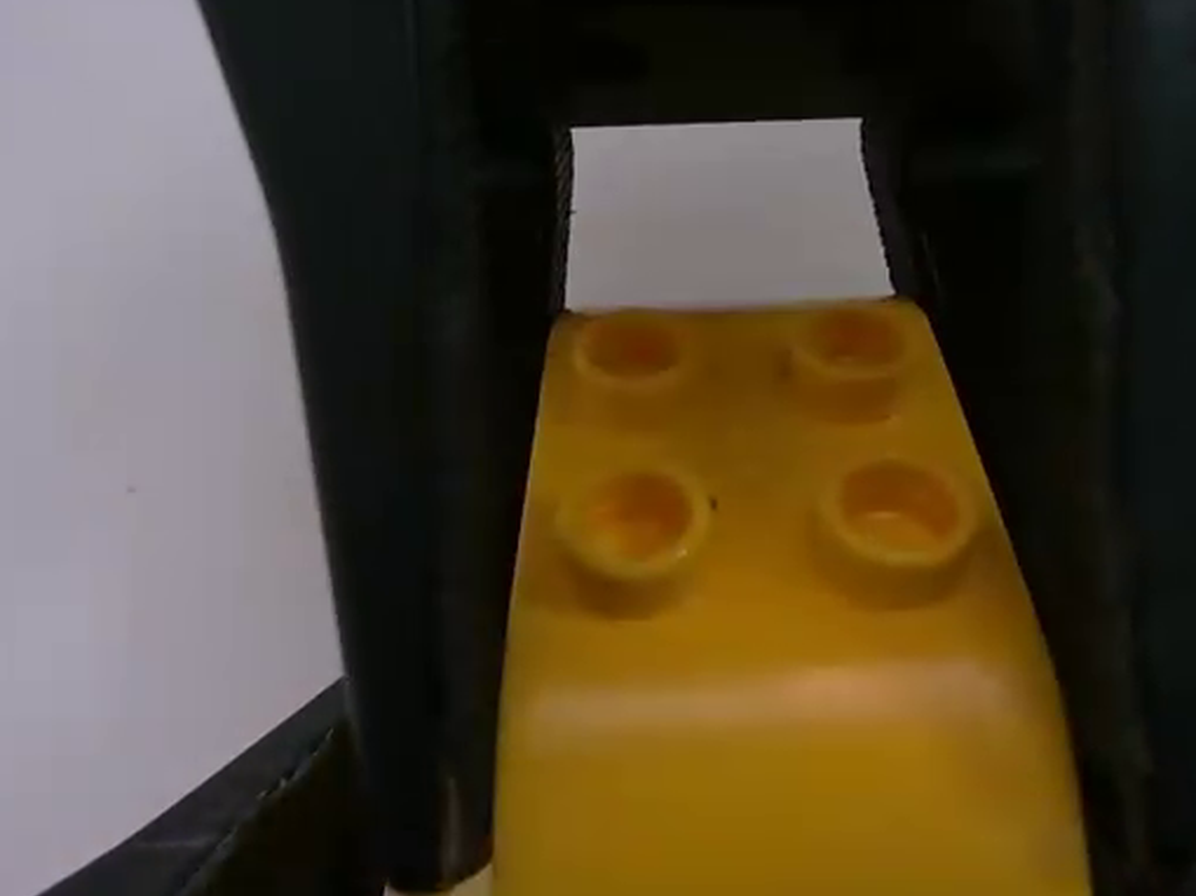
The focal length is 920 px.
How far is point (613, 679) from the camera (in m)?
0.052
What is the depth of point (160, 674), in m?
0.124
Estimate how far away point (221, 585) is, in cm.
13.4
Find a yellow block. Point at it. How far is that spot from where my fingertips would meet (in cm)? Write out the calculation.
Where the fingertips would meet: pixel (676, 721), depth: about 9.5 cm
Yellow block: pixel (782, 688), depth: about 5.2 cm
Ahead = object depth - fingertip depth = 5.2 - 9.5 = -4.3 cm
Right of the fingertips: about 0.6 cm
Down from the fingertips: about -1.8 cm
Distance = sqrt(ahead^2 + right^2 + down^2) = sqrt((-4.3)^2 + 0.6^2 + (-1.8)^2) = 4.7 cm
